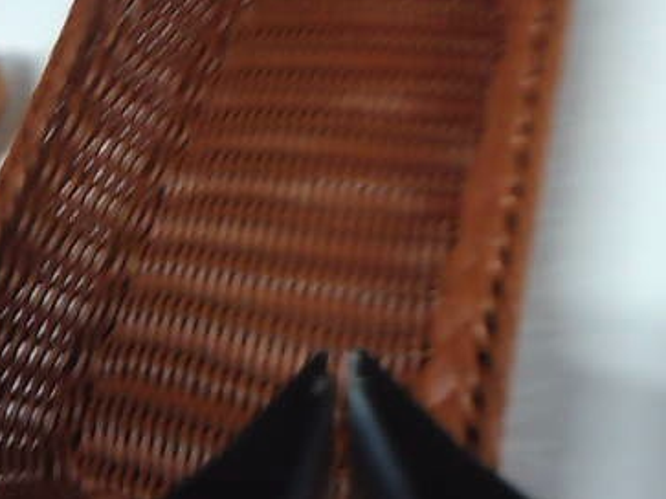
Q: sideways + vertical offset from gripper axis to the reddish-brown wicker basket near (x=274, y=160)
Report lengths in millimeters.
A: 28 left, 29 down
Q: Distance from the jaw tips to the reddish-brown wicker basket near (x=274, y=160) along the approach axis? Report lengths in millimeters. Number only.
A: 216
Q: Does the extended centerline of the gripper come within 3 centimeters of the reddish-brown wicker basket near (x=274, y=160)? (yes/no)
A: no
